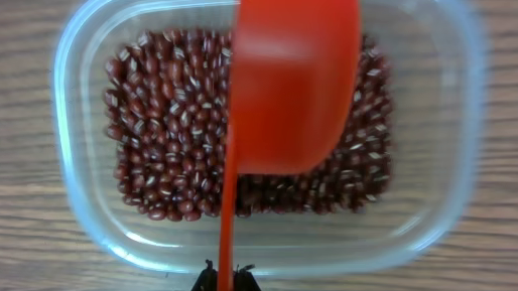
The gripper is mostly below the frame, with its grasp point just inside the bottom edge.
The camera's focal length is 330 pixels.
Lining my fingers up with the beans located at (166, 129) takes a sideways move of 3.2 cm left.
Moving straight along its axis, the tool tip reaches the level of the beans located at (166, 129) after 7.6 cm.
